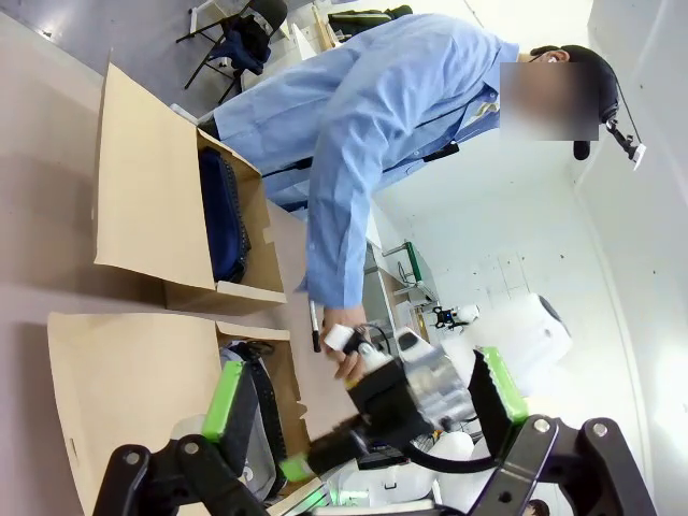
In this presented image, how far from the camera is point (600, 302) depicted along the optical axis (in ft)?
9.44

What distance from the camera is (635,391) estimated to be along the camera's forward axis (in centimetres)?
253.7

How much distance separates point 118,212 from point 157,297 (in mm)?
171

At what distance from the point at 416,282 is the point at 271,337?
6.154 ft

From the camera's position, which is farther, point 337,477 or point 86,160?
point 337,477

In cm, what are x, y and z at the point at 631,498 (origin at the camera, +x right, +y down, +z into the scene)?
(6.5, 5.3, 5.9)

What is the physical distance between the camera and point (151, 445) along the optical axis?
0.947ft

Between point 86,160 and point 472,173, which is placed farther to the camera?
point 472,173

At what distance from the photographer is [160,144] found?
0.41 metres

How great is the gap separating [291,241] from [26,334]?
0.68m

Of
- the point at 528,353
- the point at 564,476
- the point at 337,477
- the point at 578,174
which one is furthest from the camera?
the point at 578,174

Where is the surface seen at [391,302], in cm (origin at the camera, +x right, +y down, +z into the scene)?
(26.8, 21.7, 215.4)

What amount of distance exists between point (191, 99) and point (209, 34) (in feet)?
2.26

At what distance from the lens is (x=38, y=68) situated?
1.067 ft

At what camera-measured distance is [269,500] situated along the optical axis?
424 mm

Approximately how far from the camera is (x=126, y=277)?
1.364 ft

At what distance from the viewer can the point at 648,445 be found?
2356 millimetres

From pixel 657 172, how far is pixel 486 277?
1.77 meters

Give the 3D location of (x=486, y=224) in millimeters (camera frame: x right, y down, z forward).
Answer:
(1323, -366, 3445)

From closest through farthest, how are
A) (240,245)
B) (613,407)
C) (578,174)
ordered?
(240,245) → (613,407) → (578,174)

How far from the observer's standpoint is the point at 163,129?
1.387 feet

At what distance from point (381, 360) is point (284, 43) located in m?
2.43

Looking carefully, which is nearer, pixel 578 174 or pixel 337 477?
pixel 337 477
